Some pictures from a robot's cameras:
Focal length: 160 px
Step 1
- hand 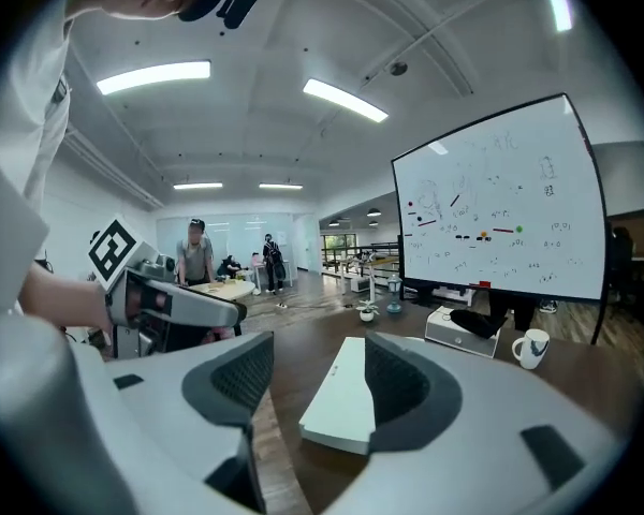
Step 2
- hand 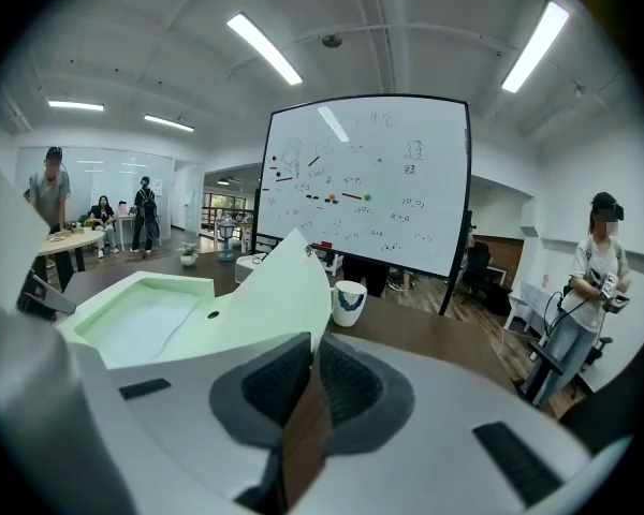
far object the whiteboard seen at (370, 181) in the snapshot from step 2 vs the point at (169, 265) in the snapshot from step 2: The whiteboard seen at (370, 181) in the snapshot from step 2
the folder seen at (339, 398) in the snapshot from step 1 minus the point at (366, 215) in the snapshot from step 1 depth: -5.2 m
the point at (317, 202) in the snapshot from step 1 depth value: 5.9 m
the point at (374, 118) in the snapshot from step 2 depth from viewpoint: 0.7 m
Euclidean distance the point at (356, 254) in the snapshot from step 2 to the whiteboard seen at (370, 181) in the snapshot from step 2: 0.4 m
